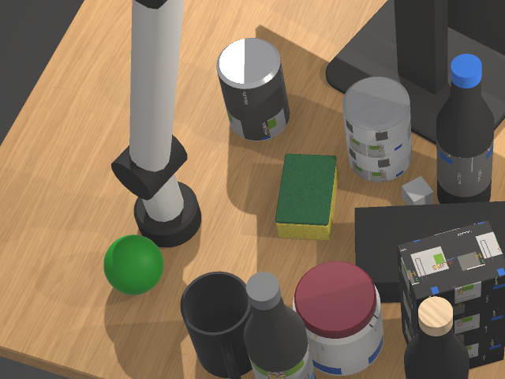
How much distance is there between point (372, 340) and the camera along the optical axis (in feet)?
4.145

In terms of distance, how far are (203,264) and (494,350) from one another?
0.341 meters

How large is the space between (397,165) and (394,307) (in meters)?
0.169

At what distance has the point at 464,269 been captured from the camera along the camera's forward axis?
3.760 ft

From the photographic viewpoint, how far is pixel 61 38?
8.011 ft

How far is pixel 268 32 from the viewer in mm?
1576

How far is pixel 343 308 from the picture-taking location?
4.053ft

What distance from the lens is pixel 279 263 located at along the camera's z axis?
1388 mm

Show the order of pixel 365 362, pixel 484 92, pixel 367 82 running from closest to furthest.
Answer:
1. pixel 365 362
2. pixel 367 82
3. pixel 484 92

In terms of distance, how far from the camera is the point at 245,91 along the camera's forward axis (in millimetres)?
1401

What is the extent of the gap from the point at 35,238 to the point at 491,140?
53.8 centimetres

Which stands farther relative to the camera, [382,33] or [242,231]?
[382,33]

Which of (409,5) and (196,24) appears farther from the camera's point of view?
(196,24)

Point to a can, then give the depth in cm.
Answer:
[253, 88], 139.6 cm

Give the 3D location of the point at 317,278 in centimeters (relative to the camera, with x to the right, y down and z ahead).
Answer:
(6.6, 9.0, 125.8)

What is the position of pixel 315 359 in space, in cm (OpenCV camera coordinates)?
(6.5, 17.6, 128.4)

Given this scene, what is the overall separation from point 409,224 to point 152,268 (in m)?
0.282

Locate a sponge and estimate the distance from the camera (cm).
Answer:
(307, 197), 138.6 cm

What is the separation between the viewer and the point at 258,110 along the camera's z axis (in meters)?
1.429
